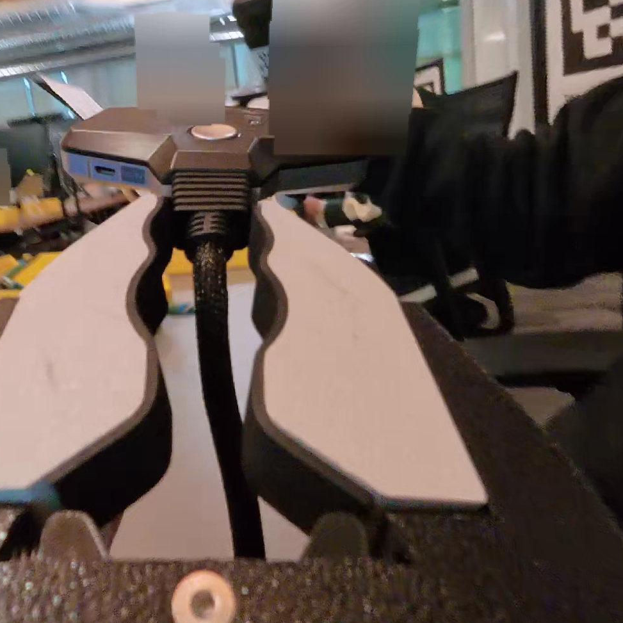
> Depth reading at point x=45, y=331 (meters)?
0.08 m.
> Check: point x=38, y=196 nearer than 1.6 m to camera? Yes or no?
No.
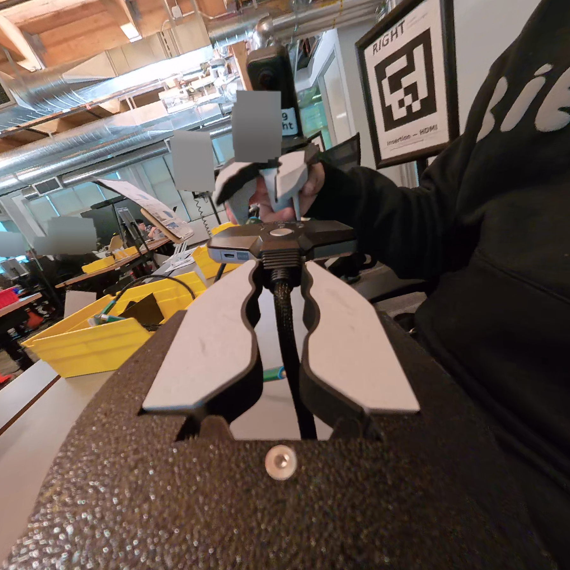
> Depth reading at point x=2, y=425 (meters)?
0.43 m.
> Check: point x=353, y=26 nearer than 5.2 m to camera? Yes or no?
Yes.
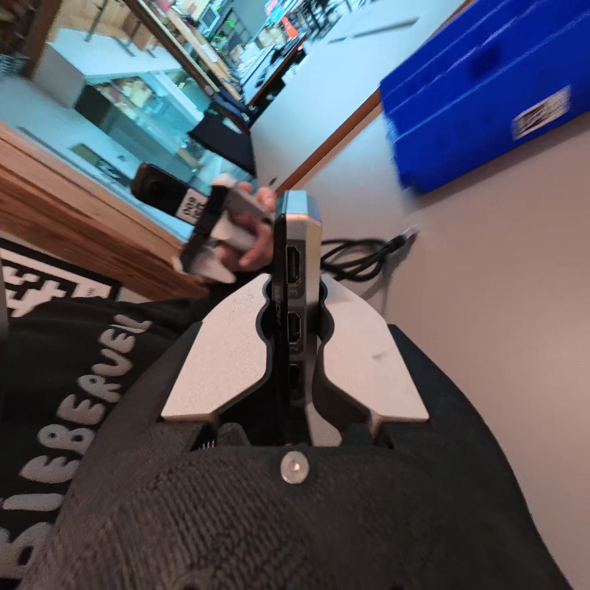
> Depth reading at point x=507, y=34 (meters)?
0.35 m.
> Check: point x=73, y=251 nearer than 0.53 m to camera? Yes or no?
No.
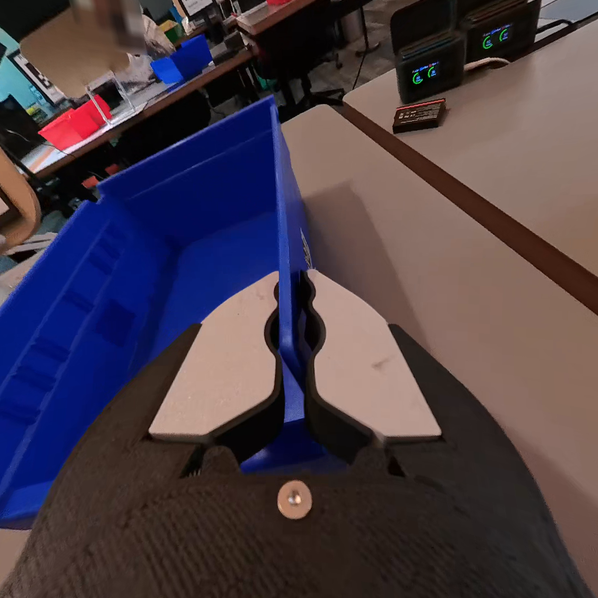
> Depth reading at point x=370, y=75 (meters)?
2.50 m.
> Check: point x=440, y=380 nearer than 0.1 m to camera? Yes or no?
Yes.
